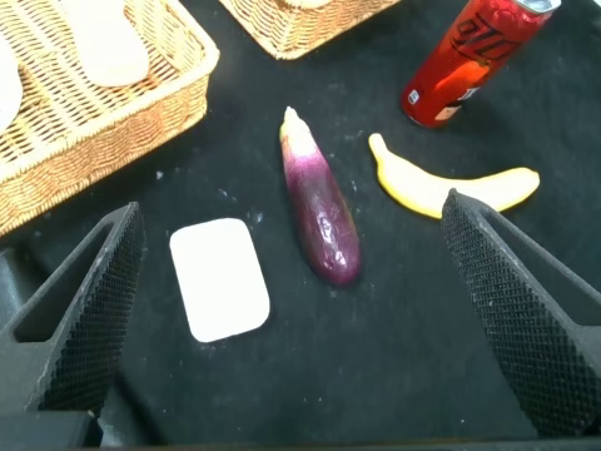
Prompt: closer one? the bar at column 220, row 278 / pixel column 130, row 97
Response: bar at column 220, row 278

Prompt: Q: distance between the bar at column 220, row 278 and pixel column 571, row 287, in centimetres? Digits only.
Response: 23.1

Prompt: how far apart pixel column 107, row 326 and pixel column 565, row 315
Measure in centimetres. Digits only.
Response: 9.7

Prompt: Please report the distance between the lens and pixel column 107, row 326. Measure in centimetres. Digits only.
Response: 9.0

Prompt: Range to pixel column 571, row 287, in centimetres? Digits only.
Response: 9.0

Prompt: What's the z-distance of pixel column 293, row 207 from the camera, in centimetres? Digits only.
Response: 34.1

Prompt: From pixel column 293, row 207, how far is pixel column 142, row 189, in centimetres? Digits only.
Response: 12.5

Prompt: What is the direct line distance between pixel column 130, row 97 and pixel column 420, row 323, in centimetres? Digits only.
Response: 31.5

